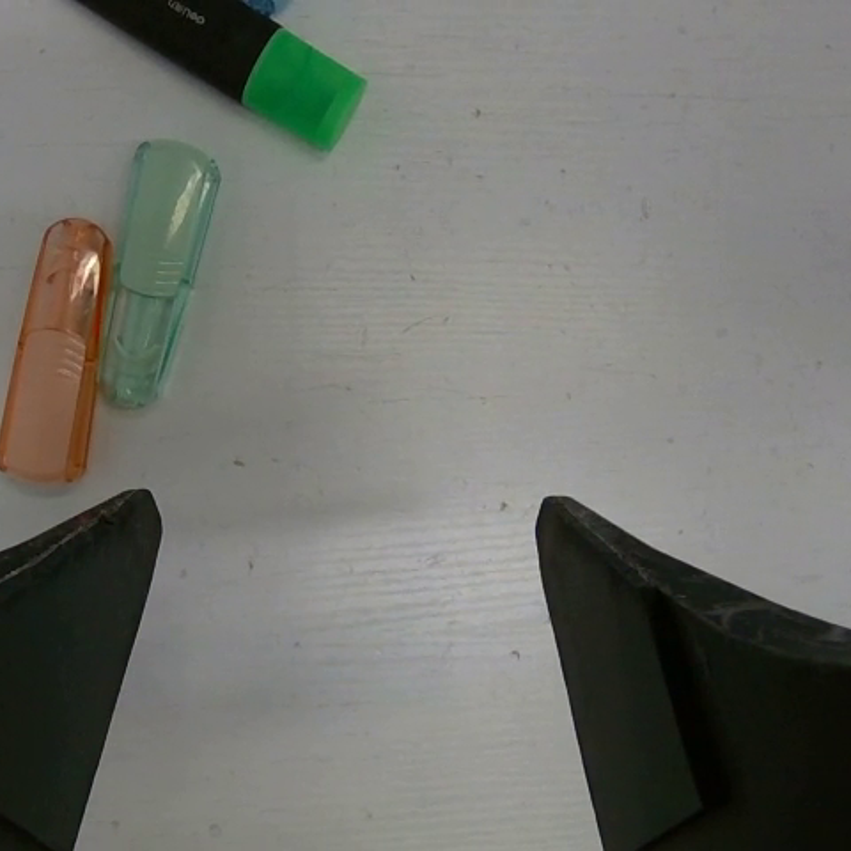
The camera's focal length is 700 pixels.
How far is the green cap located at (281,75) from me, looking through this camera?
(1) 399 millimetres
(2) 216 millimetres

(2) 216 millimetres

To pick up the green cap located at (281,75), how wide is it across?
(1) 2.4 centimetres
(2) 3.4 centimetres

(2) 3.4 centimetres

